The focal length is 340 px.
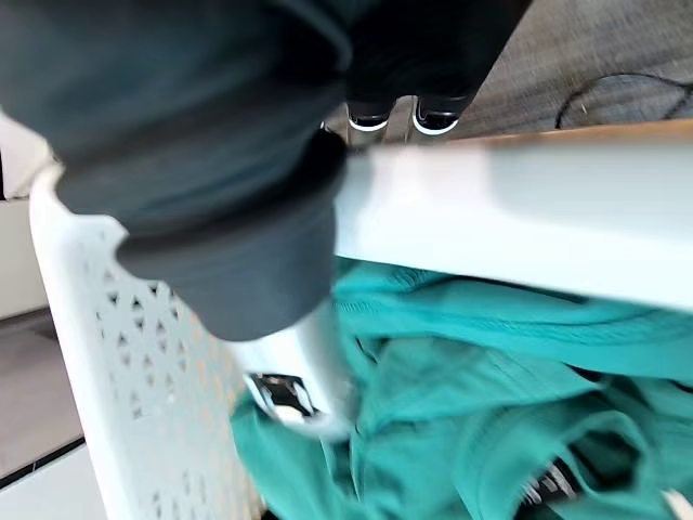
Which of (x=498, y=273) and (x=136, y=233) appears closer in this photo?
(x=136, y=233)

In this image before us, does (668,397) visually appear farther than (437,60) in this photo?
Yes

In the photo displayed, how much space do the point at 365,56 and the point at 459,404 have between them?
12.1 centimetres

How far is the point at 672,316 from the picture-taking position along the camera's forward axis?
93 millimetres

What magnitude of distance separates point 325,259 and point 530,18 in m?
0.637

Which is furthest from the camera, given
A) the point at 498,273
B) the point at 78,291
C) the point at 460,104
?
the point at 78,291

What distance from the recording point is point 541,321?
0.357 feet

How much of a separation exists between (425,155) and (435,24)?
0.086 ft

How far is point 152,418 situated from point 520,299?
187 millimetres

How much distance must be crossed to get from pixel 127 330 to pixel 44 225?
0.201ft

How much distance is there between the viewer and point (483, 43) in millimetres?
80

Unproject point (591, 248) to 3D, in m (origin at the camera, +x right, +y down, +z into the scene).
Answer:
(0.055, -0.006, 0.072)

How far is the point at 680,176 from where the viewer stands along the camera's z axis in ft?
0.207

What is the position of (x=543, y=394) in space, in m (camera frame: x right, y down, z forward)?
(0.076, 0.042, 0.122)

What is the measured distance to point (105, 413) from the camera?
165 millimetres

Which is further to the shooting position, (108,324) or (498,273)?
(108,324)

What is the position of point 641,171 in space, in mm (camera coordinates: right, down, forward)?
(60, -20, 66)

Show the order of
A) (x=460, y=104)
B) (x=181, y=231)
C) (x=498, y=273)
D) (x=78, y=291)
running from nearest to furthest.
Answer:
(x=181, y=231)
(x=498, y=273)
(x=460, y=104)
(x=78, y=291)

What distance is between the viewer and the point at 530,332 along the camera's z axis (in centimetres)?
11.2

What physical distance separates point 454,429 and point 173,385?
0.485 feet

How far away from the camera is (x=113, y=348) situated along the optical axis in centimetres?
16.1

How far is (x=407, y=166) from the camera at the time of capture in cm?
8.5

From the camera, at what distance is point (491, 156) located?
0.260 feet
